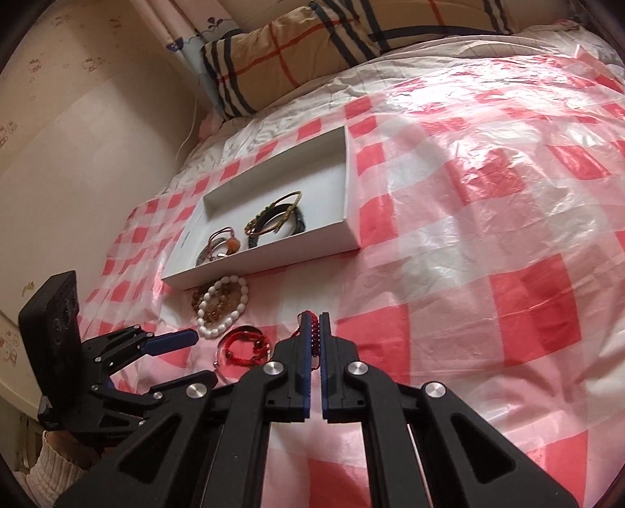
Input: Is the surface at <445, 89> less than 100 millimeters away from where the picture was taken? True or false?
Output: False
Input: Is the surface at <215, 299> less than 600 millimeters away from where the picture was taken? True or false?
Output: True
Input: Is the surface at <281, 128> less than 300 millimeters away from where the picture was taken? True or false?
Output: False
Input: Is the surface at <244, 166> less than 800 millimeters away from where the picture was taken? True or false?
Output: True
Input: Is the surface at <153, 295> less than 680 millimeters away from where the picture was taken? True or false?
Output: True
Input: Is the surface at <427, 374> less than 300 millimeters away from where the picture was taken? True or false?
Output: True
